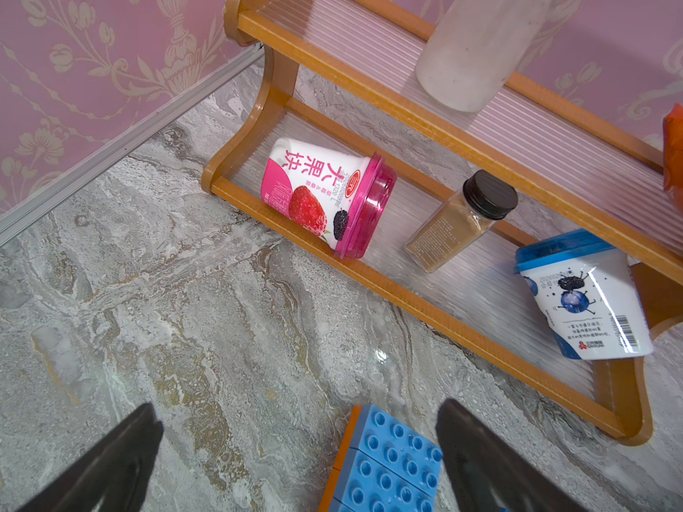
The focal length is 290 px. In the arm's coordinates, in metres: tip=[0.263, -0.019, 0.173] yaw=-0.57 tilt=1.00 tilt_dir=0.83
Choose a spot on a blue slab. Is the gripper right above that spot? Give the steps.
Blue slab: at (383, 438)
Where the gripper would land: (247, 419)
Gap right in the picture ≈ 0.097 m
Gap up in the picture ≈ -0.013 m
Picture right, in the arm's axes = (cos(yaw), sin(yaw)) = (cos(-0.57), sin(-0.57)) = (0.842, -0.540)
Picture up, in the arm's axes = (-sin(yaw), cos(yaw)) = (0.540, 0.842)
Move = gap right × picture right + gap up × picture up = 0.097 × (0.842, -0.540) + (-0.013) × (0.540, 0.842) = (0.075, -0.063) m
New position = tip + move = (0.263, -0.019) + (0.075, -0.063) = (0.338, -0.082) m
Length of the move = √(0.075² + (-0.063)²) = 0.098 m
Lined up (within 0.02 m)? 0.098 ≥ 0.02, so no
